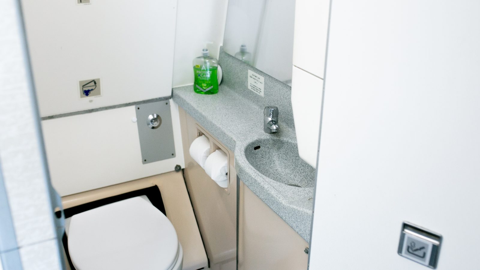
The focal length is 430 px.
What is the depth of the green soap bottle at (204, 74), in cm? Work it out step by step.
Endpoints: (205, 48), (205, 94)
Real size ≈ 20.1 cm
Size in the image = 94 − 48 = 46 px
Distance from the camera = focal length × real size ÷ size in the image = 430 × 20.1 ÷ 46 = 187.9 cm
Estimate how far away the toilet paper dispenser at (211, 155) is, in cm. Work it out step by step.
Endpoints: (190, 145), (228, 185)
Real size ≈ 21.2 cm
Size in the image = √((228 − 190)² + (185 − 145)²) = 55 px
Distance from the camera = focal length × real size ÷ size in the image = 430 × 21.2 ÷ 55 = 165.7 cm
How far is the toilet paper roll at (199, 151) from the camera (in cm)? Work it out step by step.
Endpoints: (203, 134), (203, 168)
Real size ≈ 13.9 cm
Size in the image = 168 − 134 = 34 px
Distance from the camera = focal length × real size ÷ size in the image = 430 × 13.9 ÷ 34 = 175.8 cm
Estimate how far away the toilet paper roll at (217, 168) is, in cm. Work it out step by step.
Endpoints: (217, 149), (218, 183)
Real size ≈ 12.6 cm
Size in the image = √((218 − 217)² + (183 − 149)²) = 34 px
Distance from the camera = focal length × real size ÷ size in the image = 430 × 12.6 ÷ 34 = 159.4 cm
